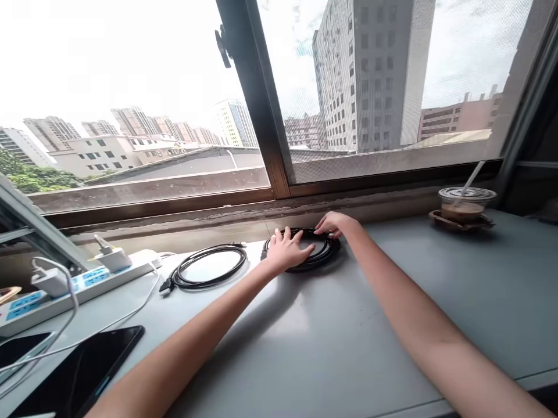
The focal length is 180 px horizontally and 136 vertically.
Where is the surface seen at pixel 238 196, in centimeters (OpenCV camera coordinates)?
(-12.8, -5.6, 64.4)

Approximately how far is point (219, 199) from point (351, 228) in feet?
1.578

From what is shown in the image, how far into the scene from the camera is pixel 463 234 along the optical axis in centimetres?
36.9

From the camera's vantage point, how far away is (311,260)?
0.345 metres

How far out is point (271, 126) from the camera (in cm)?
43.3

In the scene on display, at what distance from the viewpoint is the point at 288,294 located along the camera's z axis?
12.13 inches

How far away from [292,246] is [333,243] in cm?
9.5

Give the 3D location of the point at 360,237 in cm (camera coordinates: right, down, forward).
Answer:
(13.2, 6.1, 27.7)

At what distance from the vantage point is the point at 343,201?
1.665 feet

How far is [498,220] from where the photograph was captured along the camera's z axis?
0.391 meters

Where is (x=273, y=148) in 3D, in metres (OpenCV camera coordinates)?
(-0.011, -0.195, 0.455)

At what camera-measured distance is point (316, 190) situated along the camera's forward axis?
0.530m

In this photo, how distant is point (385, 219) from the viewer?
0.511 meters

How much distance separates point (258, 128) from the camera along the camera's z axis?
1.419 feet

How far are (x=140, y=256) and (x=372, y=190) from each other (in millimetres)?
644
